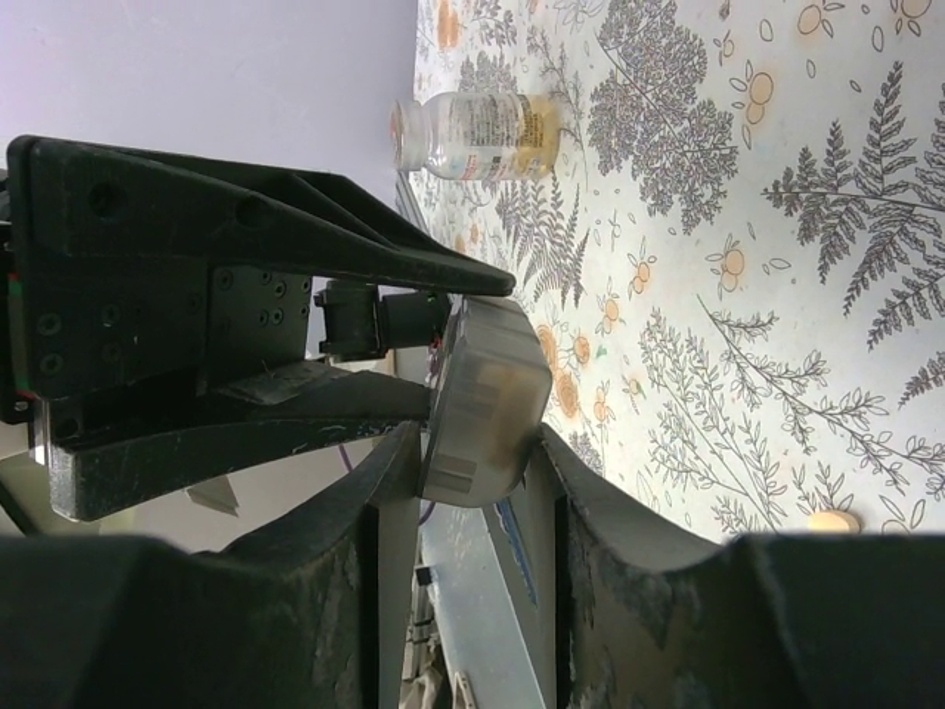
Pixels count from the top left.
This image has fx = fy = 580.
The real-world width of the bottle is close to two inches.
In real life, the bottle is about four inches long.
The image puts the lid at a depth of thirteen inches.
